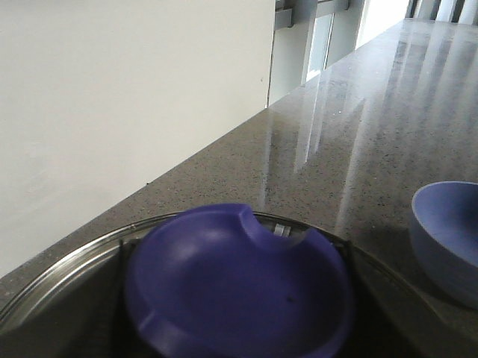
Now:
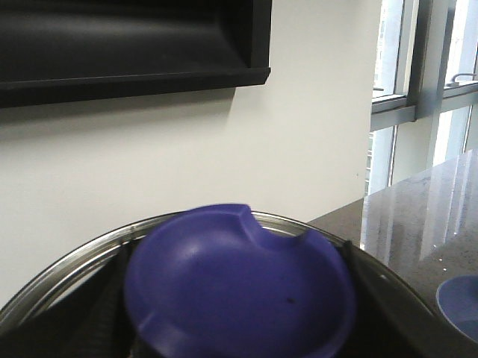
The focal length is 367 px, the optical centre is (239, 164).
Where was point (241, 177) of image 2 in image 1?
[124, 82]
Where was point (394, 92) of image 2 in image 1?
out of view
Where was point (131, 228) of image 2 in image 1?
moved
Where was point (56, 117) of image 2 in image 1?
out of view
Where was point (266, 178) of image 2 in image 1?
[160, 84]
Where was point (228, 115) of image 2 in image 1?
out of view
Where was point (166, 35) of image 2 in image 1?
out of view
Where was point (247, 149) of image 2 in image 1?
[129, 36]
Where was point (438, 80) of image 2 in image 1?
out of view
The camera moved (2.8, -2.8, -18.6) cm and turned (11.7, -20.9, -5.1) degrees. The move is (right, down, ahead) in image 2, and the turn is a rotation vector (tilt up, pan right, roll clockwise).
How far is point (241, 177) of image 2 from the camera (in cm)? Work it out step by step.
Same point in image 1: (124, 82)
Lens distortion: small
Corrected for the turn = (124, 82) rotated by (-11.7, 20.9, 5.1) degrees = (267, 157)
Disparity in x = 267 − 241 = 26 px
Pixels from centre = 267 − 239 = 28 px
Depth = (focal length × move right − pixels from centre × move ahead) / disparity = (367 × 2.8 − 28 × (-18.6)) / 26 = (1027.6 − (-520.8)) / 26 = 1548.4 / 26 = 59.6 cm
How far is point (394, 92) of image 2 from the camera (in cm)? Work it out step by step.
Same point in image 1: out of view, so can't triangulate
Depth ≈ 150.3 cm
